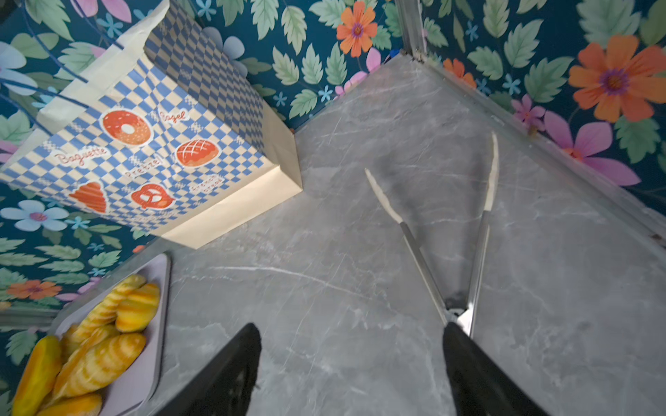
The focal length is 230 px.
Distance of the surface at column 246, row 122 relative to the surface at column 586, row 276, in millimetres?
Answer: 449 mm
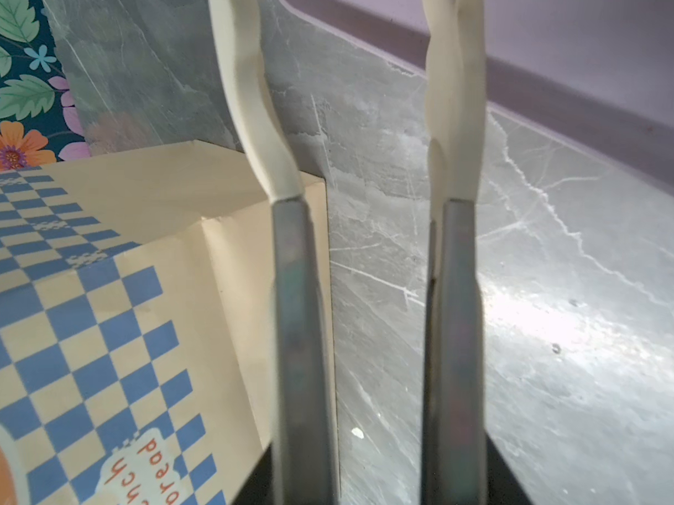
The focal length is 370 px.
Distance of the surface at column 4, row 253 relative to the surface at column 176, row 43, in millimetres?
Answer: 202 mm
